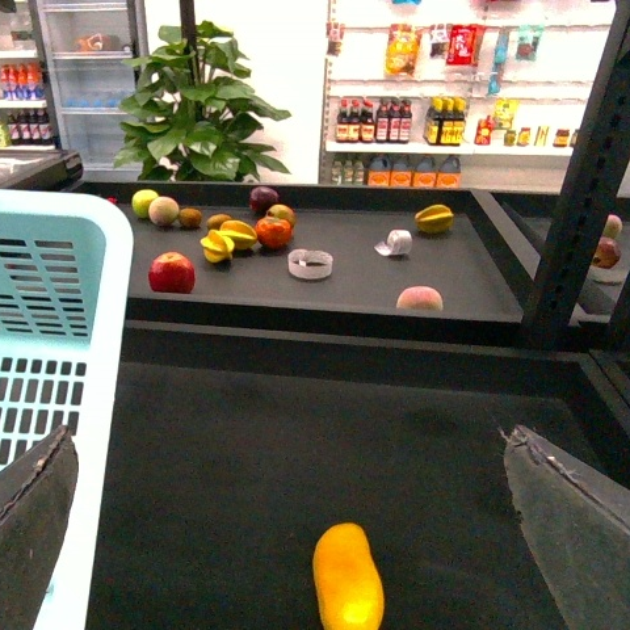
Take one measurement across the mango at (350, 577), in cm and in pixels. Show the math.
Real size ≈ 6.3 cm
Edges: (313, 585), (378, 572)
Apparent size = √((378 - 313)² + (585 - 572)²) = 66 px
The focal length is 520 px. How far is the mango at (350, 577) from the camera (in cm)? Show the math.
Depth = focal length × real size / apparent size = 520 × 6.3 / 66 = 49.6 cm
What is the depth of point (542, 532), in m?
0.090
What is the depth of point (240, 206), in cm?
157.5
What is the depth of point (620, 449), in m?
0.637
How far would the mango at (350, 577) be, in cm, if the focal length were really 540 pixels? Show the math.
Depth = focal length × real size / apparent size = 540 × 6.3 / 66 = 51.5 cm
